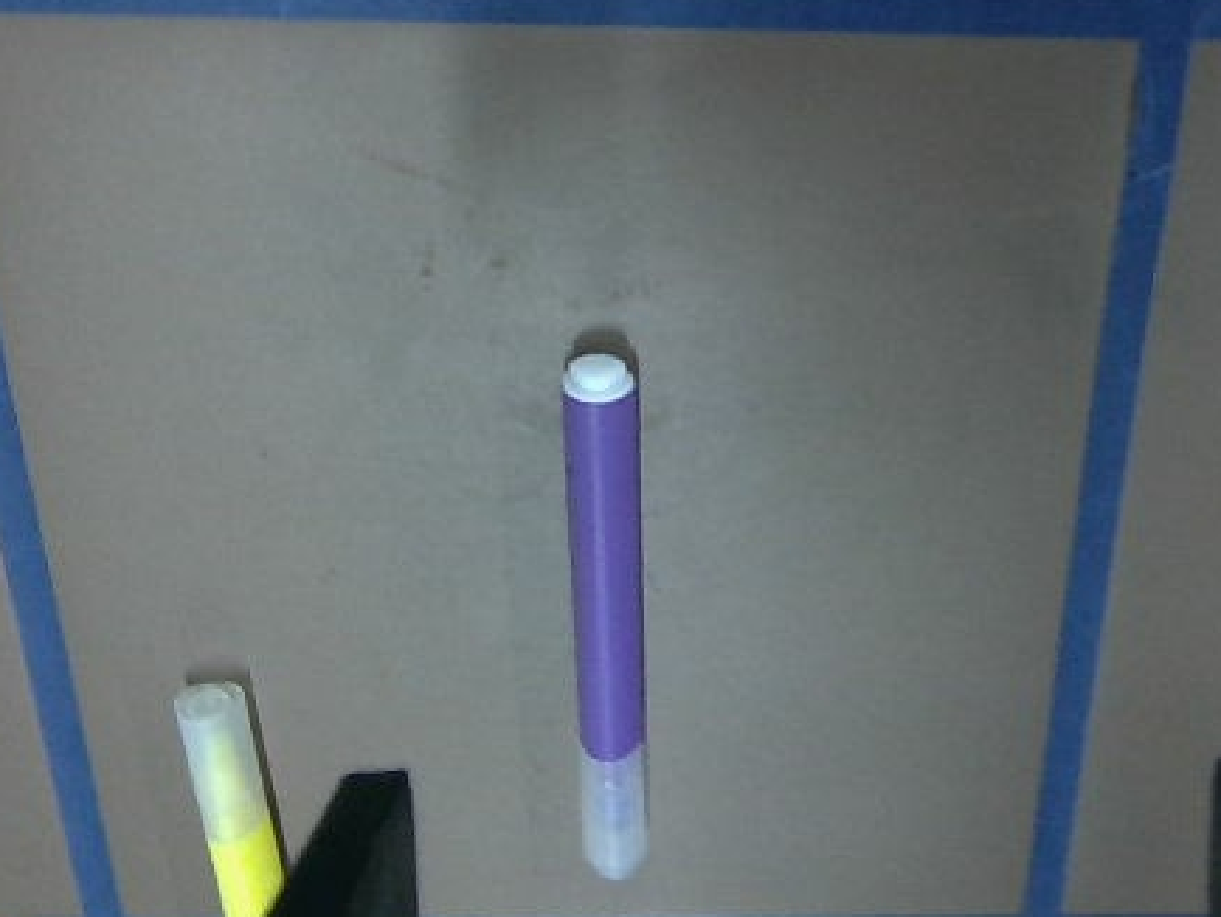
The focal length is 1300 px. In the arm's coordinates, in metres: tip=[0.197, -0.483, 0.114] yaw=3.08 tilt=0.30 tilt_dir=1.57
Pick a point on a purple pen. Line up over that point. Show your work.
Purple pen: pixel (597, 381)
Going straight down, the gripper lands at: (750, 382)
Offset right in the picture ≈ -0.031 m
Offset up in the picture ≈ 0.001 m
Picture right, in the arm's axes = (cos(yaw), sin(yaw)) = (cos(3.08), sin(3.08)) = (-0.998, 0.062)
Picture up, in the arm's axes = (-sin(yaw), cos(yaw)) = (-0.062, -0.998)
Move = offset right · picture right + offset up · picture up = -0.031 · (-0.998, 0.062) + 0.001 · (-0.062, -0.998) = (0.031, -0.003) m
Goal = tip + move = (0.197, -0.483) + (0.031, -0.003) = (0.228, -0.486) m
Length of the move = √(0.031² + (-0.003)²) = 0.031 m
Lined up before the move (within 0.02 m)? 0.031 ≥ 0.02, so no
